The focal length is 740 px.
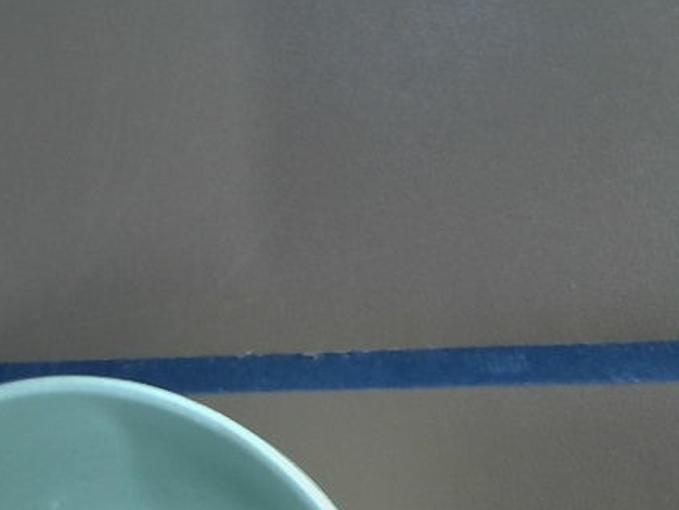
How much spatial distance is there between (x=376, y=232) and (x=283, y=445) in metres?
0.06

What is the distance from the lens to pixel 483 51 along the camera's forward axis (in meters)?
0.20

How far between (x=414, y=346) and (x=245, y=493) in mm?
56

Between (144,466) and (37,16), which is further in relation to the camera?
(37,16)

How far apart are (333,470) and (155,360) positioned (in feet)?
0.18

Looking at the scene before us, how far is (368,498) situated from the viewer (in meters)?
0.19

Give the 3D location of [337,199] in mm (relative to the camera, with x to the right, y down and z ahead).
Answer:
(0, -15, 197)

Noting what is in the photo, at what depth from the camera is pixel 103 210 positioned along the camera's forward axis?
205mm

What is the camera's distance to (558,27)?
19.5cm

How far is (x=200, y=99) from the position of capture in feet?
0.67

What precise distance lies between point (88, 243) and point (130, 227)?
0.01 metres

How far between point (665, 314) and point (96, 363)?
0.487 feet

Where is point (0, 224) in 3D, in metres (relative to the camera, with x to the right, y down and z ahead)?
(-0.095, -0.009, 0.208)

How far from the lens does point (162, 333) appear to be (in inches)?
7.81

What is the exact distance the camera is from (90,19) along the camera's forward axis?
0.698 ft

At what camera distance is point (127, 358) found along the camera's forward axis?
199 mm

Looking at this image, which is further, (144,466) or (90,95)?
(90,95)

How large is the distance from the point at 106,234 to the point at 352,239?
0.224 feet

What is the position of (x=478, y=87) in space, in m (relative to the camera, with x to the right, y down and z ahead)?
(0.036, -0.044, 0.196)

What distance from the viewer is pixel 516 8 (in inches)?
7.76
